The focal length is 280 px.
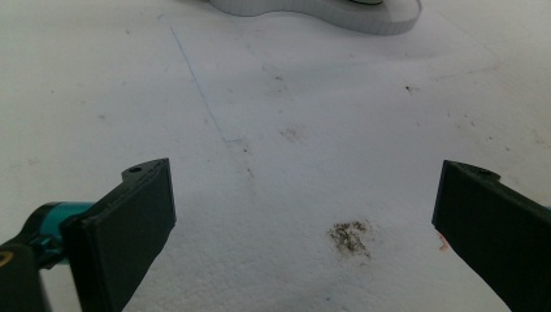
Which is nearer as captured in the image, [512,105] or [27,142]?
[27,142]

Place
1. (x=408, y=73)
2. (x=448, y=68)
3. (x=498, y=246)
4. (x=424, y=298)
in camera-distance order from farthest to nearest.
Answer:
(x=448, y=68) → (x=408, y=73) → (x=424, y=298) → (x=498, y=246)

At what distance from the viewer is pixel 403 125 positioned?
213mm

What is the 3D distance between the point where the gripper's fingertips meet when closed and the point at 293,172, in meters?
0.054

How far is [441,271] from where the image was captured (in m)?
0.147

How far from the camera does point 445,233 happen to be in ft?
0.307

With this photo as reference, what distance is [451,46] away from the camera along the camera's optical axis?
313mm

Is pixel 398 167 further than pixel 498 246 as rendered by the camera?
Yes

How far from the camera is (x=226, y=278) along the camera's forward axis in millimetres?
126

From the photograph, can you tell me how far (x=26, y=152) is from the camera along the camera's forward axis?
0.471 feet

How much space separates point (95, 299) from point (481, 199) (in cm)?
10.0

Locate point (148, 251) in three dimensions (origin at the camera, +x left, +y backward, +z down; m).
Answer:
(0.036, -0.079, 0.027)

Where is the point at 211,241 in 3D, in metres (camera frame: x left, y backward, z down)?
(0.031, -0.134, 0.041)

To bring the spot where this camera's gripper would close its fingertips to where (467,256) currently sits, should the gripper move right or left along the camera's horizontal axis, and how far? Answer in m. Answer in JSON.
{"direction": "right", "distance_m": 0.048}

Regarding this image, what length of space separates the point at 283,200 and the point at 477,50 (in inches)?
12.45

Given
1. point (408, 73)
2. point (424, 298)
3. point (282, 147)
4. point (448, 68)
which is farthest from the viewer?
point (448, 68)

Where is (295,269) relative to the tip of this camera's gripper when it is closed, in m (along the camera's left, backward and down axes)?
(0.000, -0.020, 0.046)

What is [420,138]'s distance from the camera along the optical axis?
0.682ft

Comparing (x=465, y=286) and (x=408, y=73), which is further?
(x=408, y=73)

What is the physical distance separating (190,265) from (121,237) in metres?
0.067

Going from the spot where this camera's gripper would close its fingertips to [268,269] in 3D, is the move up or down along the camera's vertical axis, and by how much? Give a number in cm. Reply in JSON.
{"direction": "down", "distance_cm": 4.5}

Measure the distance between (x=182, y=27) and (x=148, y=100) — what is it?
90 millimetres

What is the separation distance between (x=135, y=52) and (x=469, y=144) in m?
0.260

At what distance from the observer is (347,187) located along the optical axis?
0.552 ft

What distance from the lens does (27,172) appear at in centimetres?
13.8

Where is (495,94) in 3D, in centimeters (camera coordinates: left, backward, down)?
(-21.1, -26.8, -5.9)

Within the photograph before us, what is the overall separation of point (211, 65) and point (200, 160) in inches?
3.46
